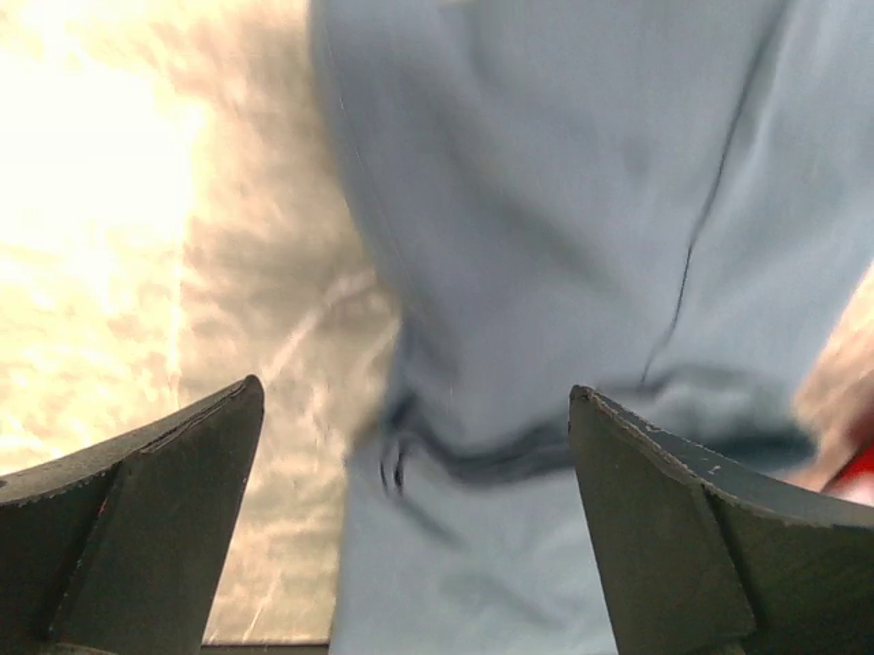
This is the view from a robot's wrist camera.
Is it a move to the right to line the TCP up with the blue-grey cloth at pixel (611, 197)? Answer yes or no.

yes

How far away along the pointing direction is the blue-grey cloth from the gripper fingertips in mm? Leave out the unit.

100

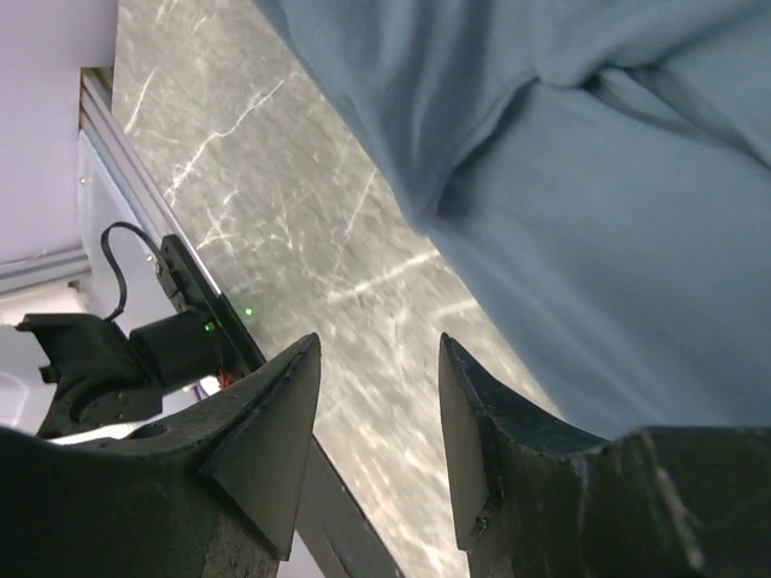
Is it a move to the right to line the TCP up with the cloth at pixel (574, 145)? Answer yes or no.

yes

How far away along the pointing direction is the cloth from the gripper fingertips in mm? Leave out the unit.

69

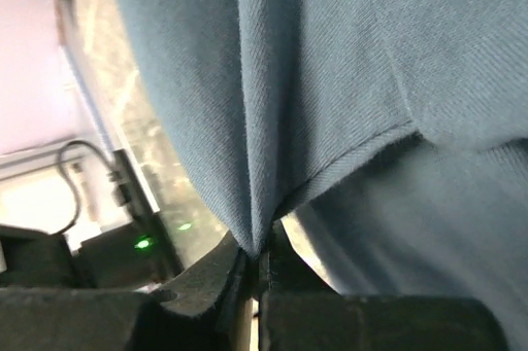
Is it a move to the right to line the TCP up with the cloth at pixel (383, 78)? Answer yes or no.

yes

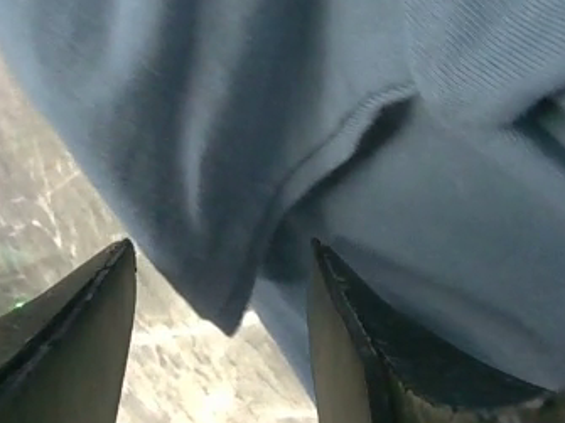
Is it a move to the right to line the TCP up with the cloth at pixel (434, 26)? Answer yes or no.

yes

